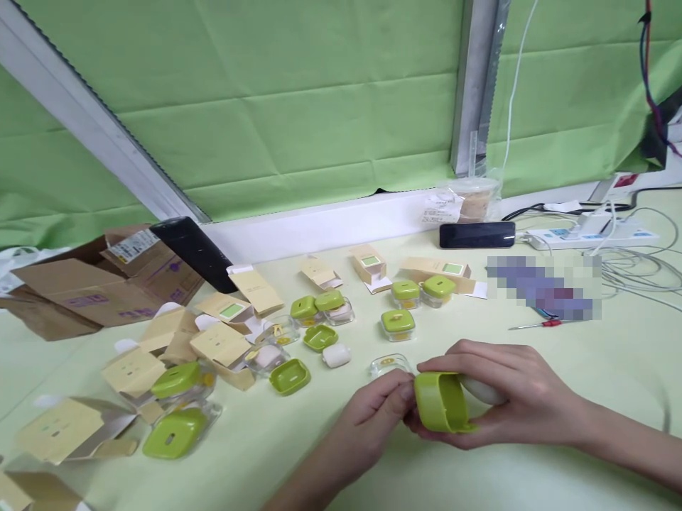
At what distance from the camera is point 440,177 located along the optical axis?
0.623 metres

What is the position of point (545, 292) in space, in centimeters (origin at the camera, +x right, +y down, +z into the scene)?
(35.6, 8.5, 35.6)

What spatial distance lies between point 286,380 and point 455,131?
29.67 inches

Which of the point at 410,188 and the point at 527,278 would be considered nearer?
the point at 527,278

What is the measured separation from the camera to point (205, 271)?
19.60 inches

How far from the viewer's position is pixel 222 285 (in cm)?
52.7

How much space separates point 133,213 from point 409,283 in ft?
2.424

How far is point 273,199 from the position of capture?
654mm

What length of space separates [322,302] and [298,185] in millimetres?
438

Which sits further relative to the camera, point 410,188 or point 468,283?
point 410,188

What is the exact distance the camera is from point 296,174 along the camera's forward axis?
0.595m

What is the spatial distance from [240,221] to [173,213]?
0.154 metres

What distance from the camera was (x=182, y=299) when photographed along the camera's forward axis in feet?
1.772

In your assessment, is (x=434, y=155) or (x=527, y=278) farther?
(x=434, y=155)

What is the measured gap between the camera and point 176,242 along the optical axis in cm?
44.6

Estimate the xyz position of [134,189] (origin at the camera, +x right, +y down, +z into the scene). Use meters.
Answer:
(-0.447, -0.194, 0.557)

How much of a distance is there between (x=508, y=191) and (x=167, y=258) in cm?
84.3

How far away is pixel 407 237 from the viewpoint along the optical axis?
610mm

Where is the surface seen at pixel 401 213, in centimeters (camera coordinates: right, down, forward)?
(16.9, -15.4, 60.4)

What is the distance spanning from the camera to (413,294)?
1.187 ft

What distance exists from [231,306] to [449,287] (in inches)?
14.84
